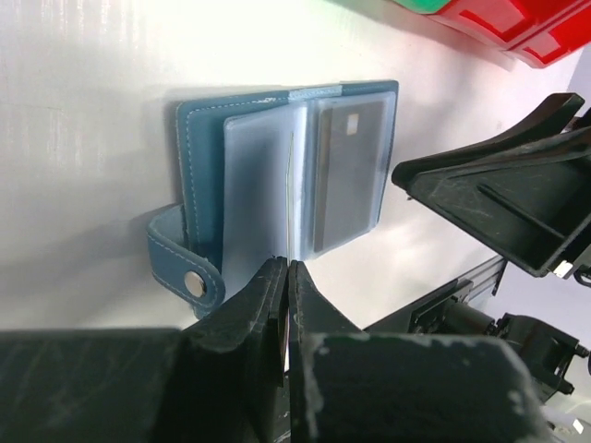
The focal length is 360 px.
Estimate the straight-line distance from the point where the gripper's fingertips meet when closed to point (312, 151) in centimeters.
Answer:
6.4

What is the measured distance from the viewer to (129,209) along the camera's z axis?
0.138 m

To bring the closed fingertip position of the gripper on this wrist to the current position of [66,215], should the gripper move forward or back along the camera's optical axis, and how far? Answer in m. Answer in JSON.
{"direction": "back", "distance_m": 0.027}

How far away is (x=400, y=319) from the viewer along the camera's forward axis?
395 millimetres

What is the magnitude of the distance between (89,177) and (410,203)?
0.255m

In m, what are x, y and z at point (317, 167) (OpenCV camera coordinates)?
(0.009, -0.030, 0.190)

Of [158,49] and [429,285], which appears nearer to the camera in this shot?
[158,49]

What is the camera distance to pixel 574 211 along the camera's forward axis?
0.180 metres

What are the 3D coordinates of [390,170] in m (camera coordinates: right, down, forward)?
(0.067, -0.041, 0.268)

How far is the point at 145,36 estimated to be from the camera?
12.1cm

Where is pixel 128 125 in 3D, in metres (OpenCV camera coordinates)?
(-0.060, -0.035, 0.127)

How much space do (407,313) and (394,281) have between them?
7.5 centimetres

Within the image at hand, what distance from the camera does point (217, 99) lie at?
0.138 meters

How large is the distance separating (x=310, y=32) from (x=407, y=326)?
1.127 ft

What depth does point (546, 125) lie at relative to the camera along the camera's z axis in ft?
0.690

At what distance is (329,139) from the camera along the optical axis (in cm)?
19.0

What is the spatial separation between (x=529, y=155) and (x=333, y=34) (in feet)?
0.379

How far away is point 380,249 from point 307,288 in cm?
21.0

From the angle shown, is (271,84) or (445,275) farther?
(445,275)

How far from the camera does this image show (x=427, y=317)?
45.0 cm

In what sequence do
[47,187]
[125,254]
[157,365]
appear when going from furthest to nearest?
[125,254], [47,187], [157,365]

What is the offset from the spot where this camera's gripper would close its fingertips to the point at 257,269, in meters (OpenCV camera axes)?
(-0.016, 0.006, 0.029)

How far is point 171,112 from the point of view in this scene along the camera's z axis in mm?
136

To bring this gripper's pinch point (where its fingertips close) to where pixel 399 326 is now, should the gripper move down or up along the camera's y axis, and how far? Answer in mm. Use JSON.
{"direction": "down", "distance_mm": 96}

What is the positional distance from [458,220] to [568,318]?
0.635 m

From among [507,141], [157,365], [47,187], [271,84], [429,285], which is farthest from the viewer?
[429,285]

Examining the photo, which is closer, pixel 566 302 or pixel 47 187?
pixel 47 187
